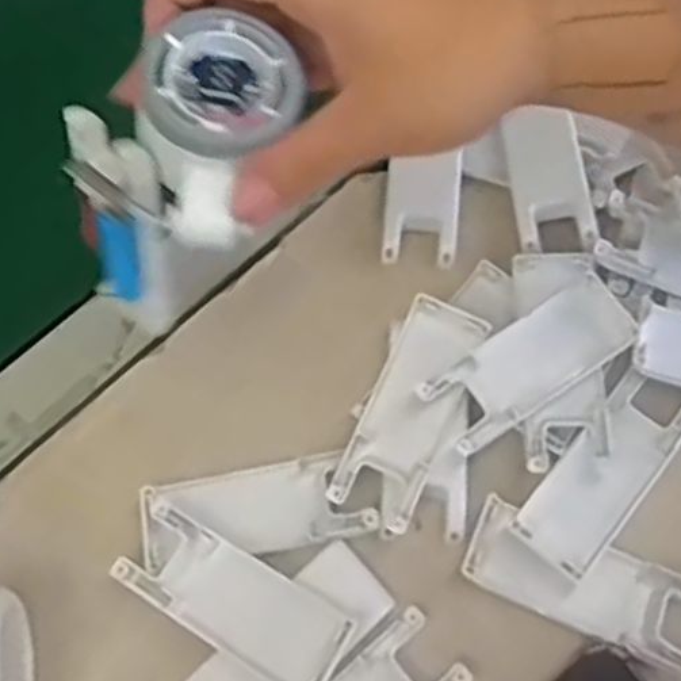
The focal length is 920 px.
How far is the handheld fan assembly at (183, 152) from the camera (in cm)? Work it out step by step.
Edges: (297, 55), (99, 287)
Real span ≈ 11.3 cm
Apparent span = √((297 − 99)² + (287 − 55)²) = 305 px
Distance from the camera = focal length × real span / apparent span = 920 × 11.3 / 305 = 34.1 cm
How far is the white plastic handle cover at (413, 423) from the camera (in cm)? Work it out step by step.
Edges: (482, 319), (381, 531)
Real span ≈ 10.9 cm
Apparent span = √((482 − 381)² + (531 − 319)²) = 235 px
Distance from the camera = focal length × real span / apparent span = 920 × 10.9 / 235 = 42.7 cm
